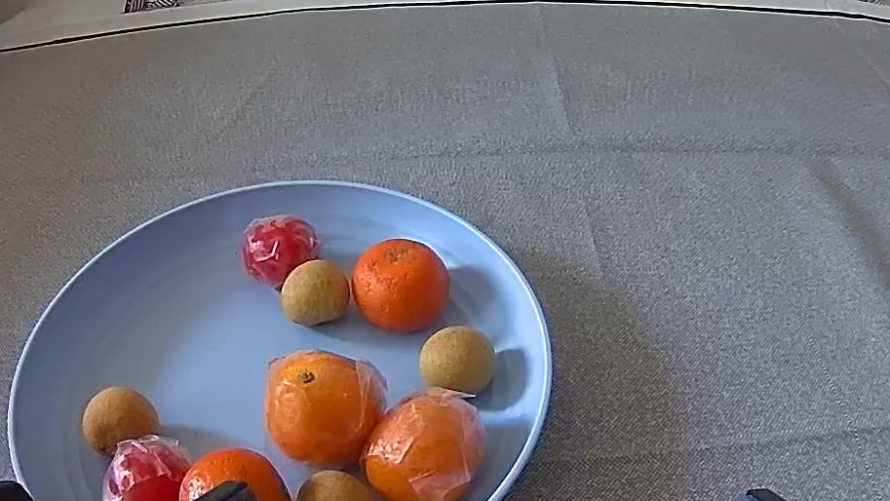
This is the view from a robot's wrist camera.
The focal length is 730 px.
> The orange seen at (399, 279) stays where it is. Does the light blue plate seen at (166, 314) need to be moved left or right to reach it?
right
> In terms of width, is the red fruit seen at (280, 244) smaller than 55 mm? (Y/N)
Y
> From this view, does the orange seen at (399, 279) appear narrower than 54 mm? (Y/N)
Y
